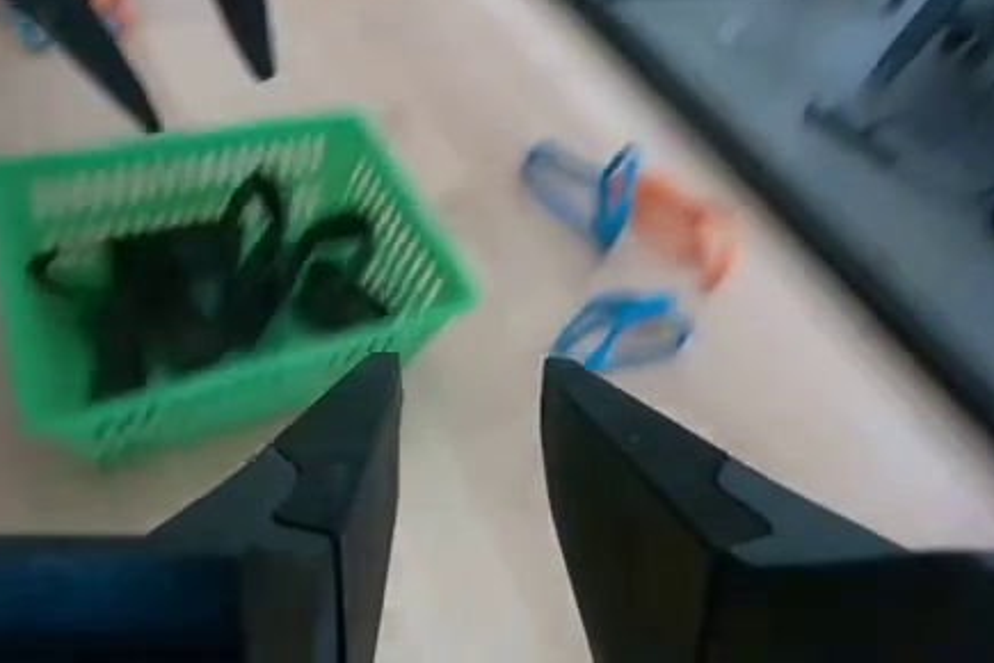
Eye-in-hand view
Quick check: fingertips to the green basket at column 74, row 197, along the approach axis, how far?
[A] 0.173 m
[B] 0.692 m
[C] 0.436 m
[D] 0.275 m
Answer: [A] 0.173 m
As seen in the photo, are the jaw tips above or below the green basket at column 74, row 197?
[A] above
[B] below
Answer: [B] below
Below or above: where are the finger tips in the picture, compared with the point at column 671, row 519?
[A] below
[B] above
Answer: [B] above
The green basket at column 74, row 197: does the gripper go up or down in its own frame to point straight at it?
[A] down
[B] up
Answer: [A] down
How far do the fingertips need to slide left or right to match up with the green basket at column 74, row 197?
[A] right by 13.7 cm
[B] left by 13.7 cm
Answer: [B] left by 13.7 cm
